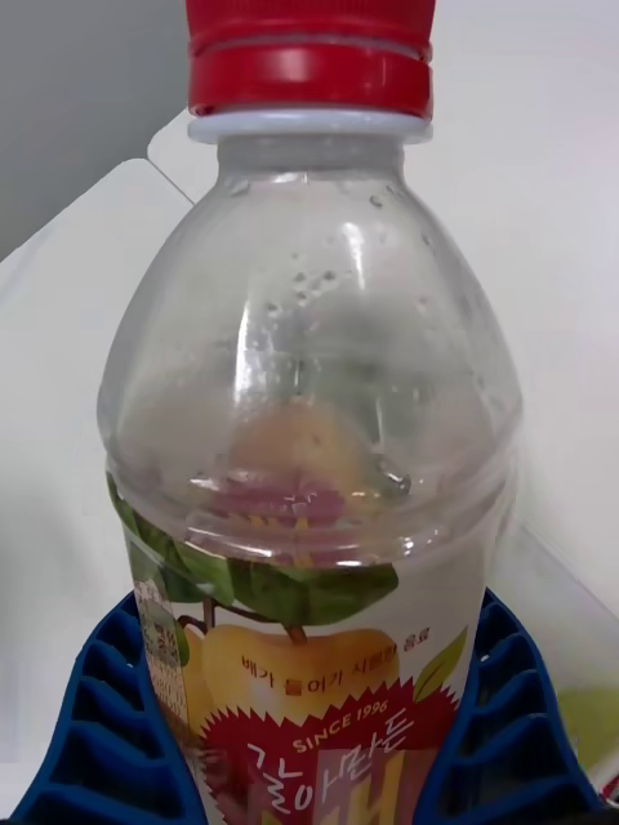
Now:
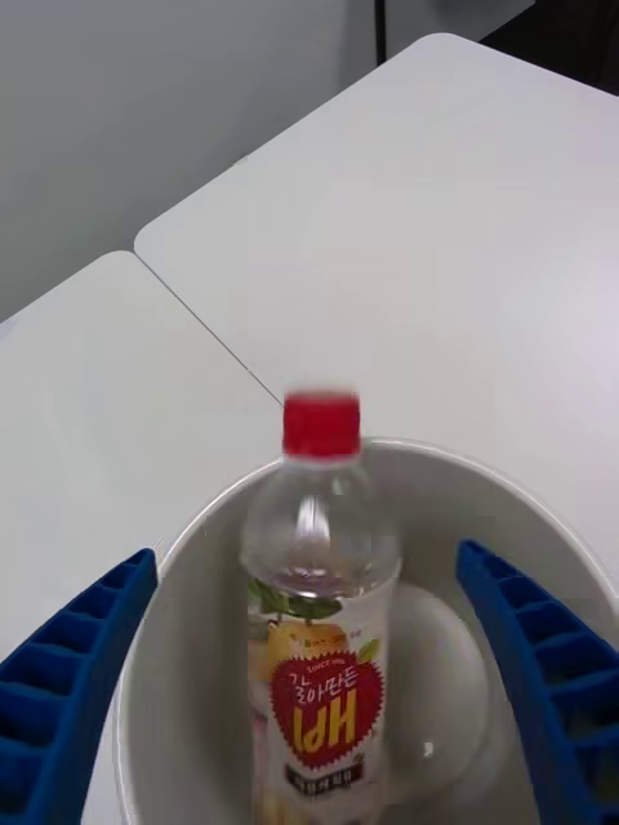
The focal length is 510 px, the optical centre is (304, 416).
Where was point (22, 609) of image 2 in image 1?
[75, 472]
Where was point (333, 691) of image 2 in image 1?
moved
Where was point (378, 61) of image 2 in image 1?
out of view
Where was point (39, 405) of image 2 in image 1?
[74, 305]
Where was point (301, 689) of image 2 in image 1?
moved
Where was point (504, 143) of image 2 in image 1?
[510, 22]
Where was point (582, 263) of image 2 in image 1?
[574, 147]
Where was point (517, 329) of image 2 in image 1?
[505, 215]
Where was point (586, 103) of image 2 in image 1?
out of view
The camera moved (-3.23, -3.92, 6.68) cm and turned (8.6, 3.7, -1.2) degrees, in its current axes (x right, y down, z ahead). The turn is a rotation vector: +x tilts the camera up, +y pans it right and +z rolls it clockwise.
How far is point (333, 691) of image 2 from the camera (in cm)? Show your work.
Match in image 1: it moved, so can't triangulate
Depth ≈ 20.1 cm
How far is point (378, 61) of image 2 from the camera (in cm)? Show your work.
Match in image 1: out of view, so can't triangulate
Depth ≈ 168.7 cm
